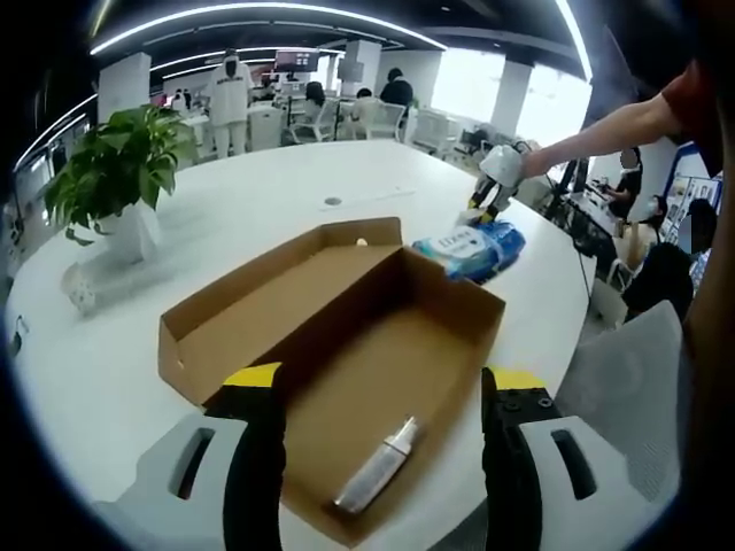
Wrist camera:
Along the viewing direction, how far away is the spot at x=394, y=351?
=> Approximately 0.29 m
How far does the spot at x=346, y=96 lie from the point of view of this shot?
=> Approximately 2.96 m
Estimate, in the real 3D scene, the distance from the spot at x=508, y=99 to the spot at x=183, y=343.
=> Approximately 5.51 m
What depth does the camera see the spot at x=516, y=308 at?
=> Approximately 0.38 m
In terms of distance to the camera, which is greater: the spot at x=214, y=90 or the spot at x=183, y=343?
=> The spot at x=214, y=90
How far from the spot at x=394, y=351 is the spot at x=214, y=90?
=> Approximately 2.76 m
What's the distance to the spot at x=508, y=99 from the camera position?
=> Approximately 3.48 m
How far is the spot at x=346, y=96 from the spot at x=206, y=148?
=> Approximately 2.11 m
